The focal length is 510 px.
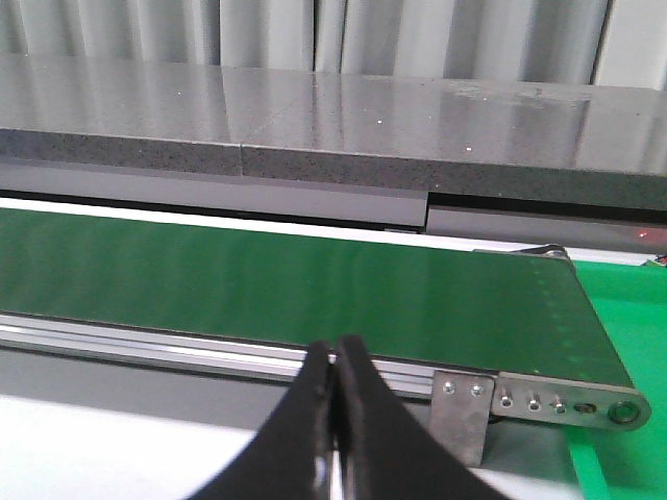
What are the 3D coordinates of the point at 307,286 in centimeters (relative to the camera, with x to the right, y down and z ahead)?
(-1.6, 3.5, 36.7)

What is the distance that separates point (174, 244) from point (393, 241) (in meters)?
0.27

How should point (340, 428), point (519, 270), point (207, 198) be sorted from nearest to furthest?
point (340, 428)
point (519, 270)
point (207, 198)

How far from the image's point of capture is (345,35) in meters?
1.17

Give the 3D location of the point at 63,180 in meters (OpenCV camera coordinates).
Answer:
(-0.345, -0.074, 0.668)

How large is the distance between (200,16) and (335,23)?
315mm

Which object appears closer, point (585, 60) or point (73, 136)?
point (73, 136)

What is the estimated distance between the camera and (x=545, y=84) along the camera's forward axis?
1057 millimetres

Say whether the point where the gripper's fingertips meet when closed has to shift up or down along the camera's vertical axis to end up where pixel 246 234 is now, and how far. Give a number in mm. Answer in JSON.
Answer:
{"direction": "up", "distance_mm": 35}

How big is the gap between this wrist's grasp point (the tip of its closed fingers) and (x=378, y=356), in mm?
191

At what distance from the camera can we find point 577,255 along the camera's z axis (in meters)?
0.57

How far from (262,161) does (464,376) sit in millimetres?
383

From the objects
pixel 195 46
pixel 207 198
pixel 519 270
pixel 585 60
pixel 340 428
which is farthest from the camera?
pixel 195 46

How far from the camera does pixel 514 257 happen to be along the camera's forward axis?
415 mm

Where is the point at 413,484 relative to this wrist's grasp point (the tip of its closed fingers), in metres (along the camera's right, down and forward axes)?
(0.007, -0.002, -0.054)

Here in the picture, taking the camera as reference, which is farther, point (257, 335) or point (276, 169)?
point (276, 169)

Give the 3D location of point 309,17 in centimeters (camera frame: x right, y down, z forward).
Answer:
(-4.8, -49.9, 116.6)

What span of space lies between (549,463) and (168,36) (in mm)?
1250

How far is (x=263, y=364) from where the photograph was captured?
313mm

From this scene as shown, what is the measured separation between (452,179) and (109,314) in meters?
0.38

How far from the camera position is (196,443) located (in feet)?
1.08

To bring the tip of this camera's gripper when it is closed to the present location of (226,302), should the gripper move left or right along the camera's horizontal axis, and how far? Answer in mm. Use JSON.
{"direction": "left", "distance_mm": 73}

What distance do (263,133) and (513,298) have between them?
397 mm

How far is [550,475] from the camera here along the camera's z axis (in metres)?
0.31

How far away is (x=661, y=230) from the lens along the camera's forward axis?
57.4 centimetres

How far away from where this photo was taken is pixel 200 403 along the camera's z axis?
1.177 ft

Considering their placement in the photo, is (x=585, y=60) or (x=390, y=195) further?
(x=585, y=60)
